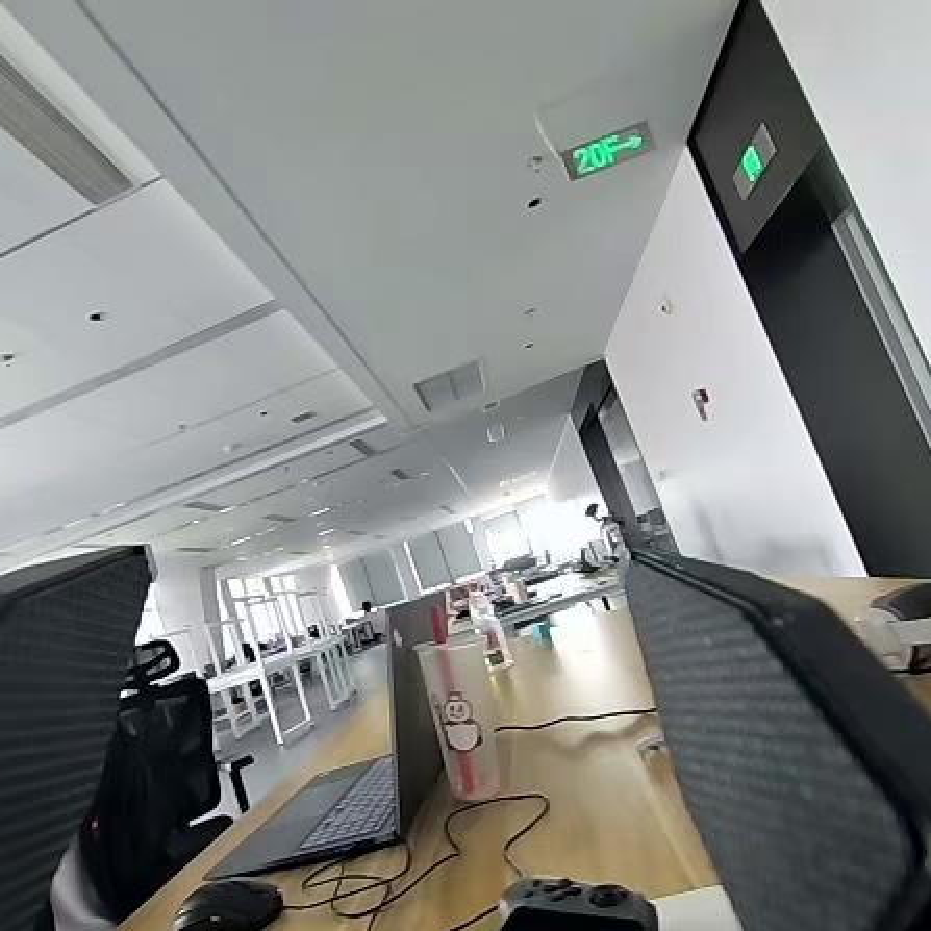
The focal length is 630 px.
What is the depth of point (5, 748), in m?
0.064
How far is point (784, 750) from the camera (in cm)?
6.0
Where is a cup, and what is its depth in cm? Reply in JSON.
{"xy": [457, 682], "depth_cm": 70.9}
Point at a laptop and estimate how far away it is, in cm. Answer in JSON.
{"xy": [361, 807], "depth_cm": 77.1}
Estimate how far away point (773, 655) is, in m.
0.061
